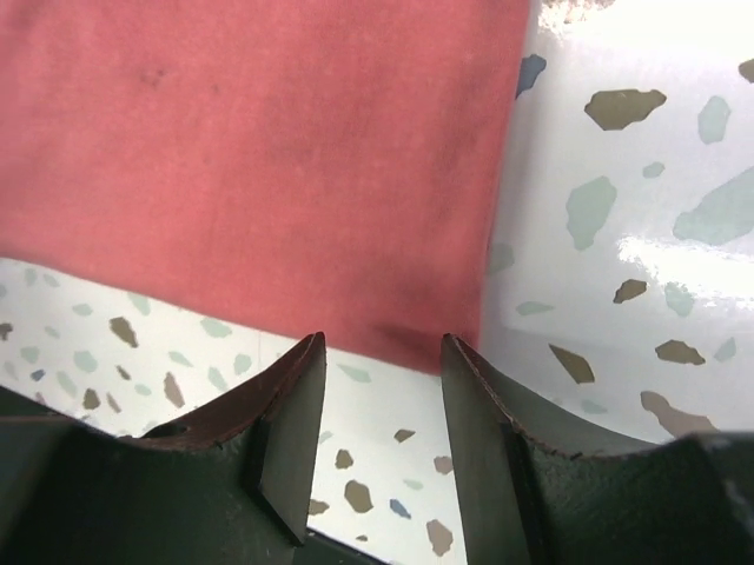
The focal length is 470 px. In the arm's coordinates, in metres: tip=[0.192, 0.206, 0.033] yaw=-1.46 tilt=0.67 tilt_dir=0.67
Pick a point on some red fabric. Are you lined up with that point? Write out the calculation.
Red fabric: at (278, 165)
Where the gripper would land if lowered vertically: (401, 326)
Offset right in the image ~ -0.042 m
Offset up in the image ~ 0.055 m
Image right, in the arm's axes = (cos(yaw), sin(yaw)) = (cos(-1.46), sin(-1.46)) = (0.111, -0.994)
Image up, in the arm's axes = (-sin(yaw), cos(yaw)) = (0.994, 0.111)
Move = offset right * image right + offset up * image up = -0.042 * (0.111, -0.994) + 0.055 * (0.994, 0.111) = (0.050, 0.048) m
Goal = tip + move = (0.192, 0.206) + (0.050, 0.048) = (0.242, 0.254) m
Distance to move = sqrt(0.050**2 + 0.048**2) = 0.069 m
Lined up (within 0.02 m)? 0.069 >= 0.02, so no
